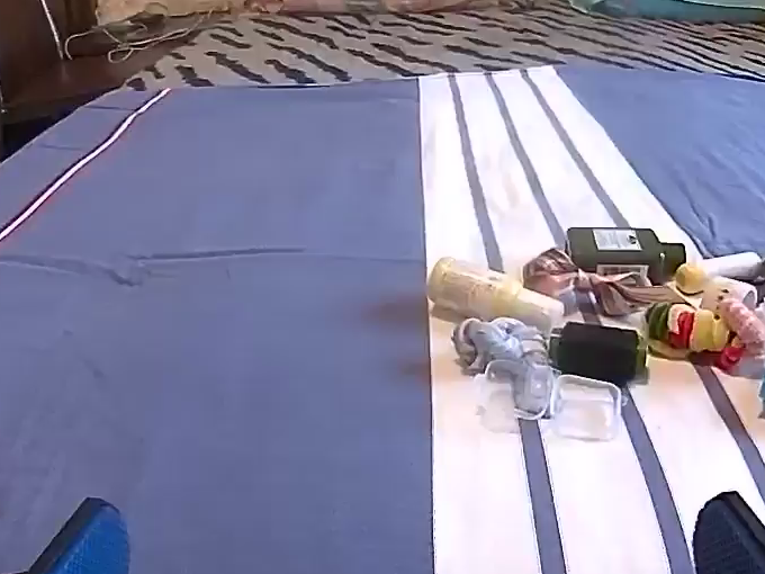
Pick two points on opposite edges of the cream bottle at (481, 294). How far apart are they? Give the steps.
True span ≈ 8.5 cm
Edge pixels: (428, 279), (564, 318)
Span in pixels = √((564 - 428)² + (318 - 279)²) = 141 px
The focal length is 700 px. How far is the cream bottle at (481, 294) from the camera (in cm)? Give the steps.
Depth = focal length × true span / span in pixels = 700 × 8.5 / 141 = 42.2 cm
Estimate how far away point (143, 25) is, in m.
1.784
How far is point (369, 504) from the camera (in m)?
0.298
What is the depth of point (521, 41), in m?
1.204
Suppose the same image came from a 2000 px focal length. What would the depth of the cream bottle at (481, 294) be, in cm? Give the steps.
Depth = focal length × true span / span in pixels = 2000 × 8.5 / 141 = 120.6 cm
